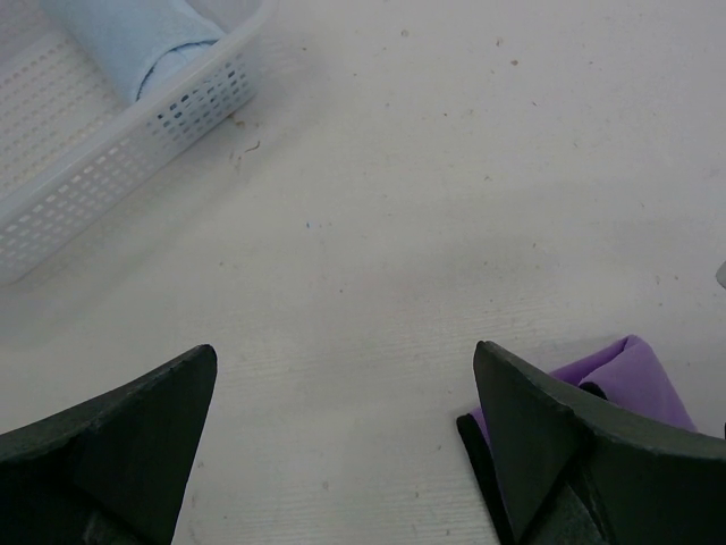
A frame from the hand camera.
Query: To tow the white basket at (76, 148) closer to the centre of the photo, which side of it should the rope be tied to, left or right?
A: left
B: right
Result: B: right
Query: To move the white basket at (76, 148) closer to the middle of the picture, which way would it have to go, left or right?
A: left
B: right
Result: B: right
